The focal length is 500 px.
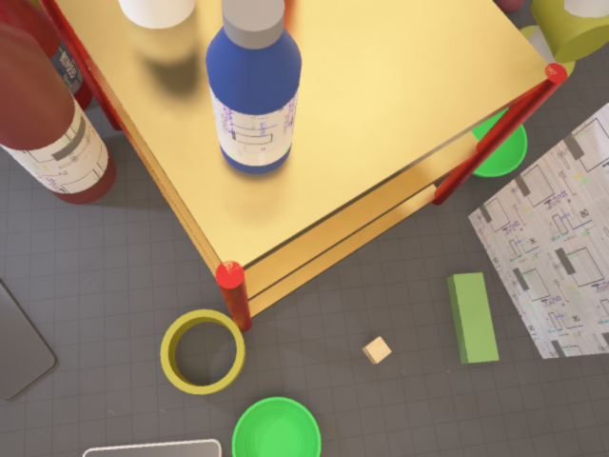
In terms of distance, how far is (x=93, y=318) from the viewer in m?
0.603

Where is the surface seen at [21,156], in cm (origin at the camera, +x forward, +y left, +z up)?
(51.0, 28.9, 7.3)

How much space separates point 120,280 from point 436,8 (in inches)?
18.37

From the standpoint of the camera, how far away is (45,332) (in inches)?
23.38

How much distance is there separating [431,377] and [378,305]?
0.109 metres

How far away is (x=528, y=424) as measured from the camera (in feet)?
1.997

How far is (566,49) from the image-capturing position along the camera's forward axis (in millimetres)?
657

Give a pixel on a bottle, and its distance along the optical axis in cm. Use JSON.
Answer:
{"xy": [254, 85], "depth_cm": 26.2}

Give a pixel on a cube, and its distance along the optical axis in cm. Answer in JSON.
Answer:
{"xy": [377, 349], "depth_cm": 59.8}

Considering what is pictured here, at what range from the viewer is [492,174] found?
670mm

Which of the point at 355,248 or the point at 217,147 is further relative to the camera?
the point at 355,248

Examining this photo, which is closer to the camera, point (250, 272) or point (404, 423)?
point (250, 272)

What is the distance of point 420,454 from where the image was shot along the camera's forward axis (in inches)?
23.16

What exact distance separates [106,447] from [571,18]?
76.3 centimetres

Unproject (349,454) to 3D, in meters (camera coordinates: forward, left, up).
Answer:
(0.582, -0.053, -0.264)

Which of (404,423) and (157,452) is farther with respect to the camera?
(404,423)

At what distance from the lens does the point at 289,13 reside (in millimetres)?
406

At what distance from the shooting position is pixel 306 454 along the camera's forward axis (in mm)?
565

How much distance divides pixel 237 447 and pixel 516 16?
0.751 metres

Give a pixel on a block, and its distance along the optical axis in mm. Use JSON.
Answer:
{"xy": [472, 318], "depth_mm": 618}
